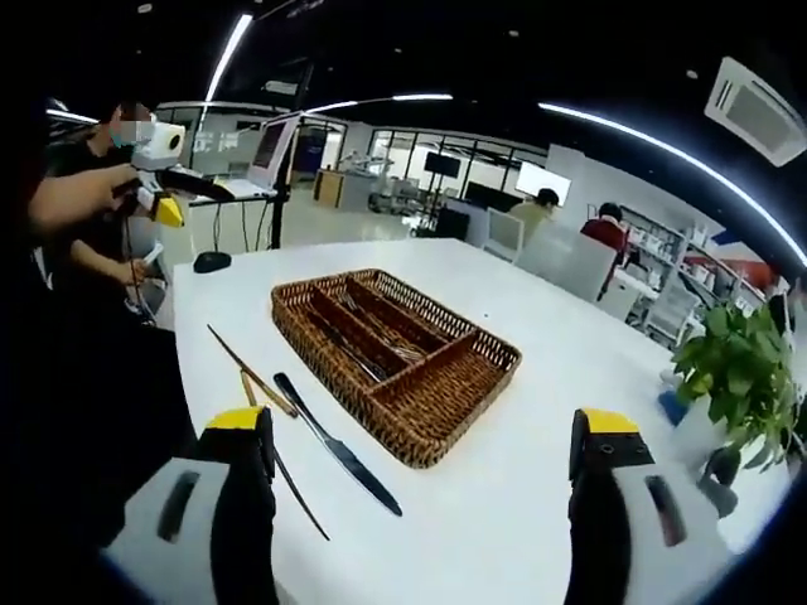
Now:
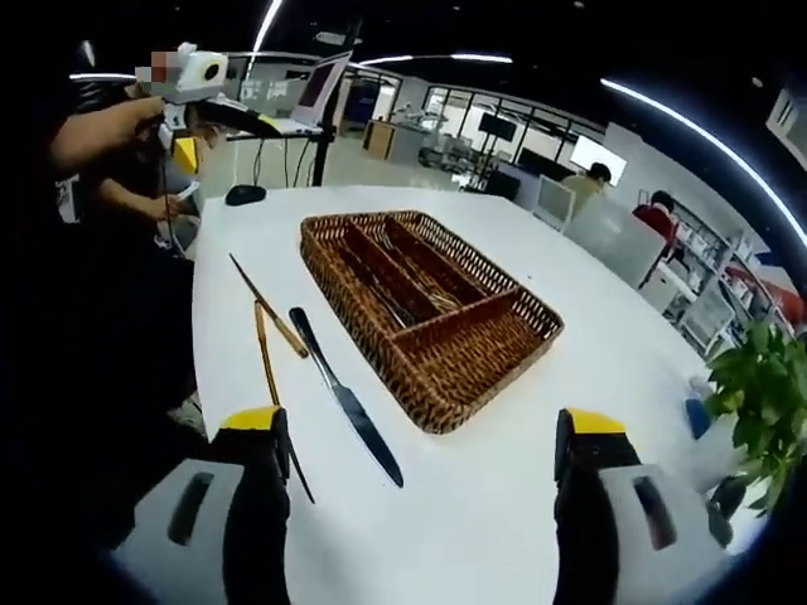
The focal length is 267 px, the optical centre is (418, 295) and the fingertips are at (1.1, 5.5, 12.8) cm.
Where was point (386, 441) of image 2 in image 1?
[379, 480]
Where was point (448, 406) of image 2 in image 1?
[427, 443]
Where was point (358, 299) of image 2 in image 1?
[334, 361]
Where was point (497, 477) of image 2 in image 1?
[482, 496]
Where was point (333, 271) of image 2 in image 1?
[308, 338]
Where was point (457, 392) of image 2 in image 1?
[433, 430]
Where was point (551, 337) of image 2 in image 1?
[512, 368]
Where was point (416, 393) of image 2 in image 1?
[398, 437]
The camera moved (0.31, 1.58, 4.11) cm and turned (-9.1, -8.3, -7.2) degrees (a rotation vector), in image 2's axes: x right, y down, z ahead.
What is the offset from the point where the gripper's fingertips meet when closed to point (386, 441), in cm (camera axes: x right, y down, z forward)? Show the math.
In image 1: (379, 480)
Lens distortion: too large to triangulate
Estimated depth ~ 21.2 cm
Right of the camera ~ -2.9 cm
Down from the camera ~ 13.1 cm
Offset = (right, down, depth) - fingertips = (-2.9, 13.1, 21.2) - (1.1, 5.5, 12.8) = (-4.0, 7.6, 8.4) cm
Between the fingers? no
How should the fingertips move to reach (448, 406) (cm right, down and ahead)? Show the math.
In image 1: (427, 443)
Lens distortion: too large to triangulate
Estimated depth ~ 20.0 cm
Right of the camera ~ 2.4 cm
Down from the camera ~ 8.9 cm
Offset = (right, down, depth) - fingertips = (2.4, 8.9, 20.0) - (1.1, 5.5, 12.8) = (1.3, 3.4, 7.2) cm
Between the fingers? no
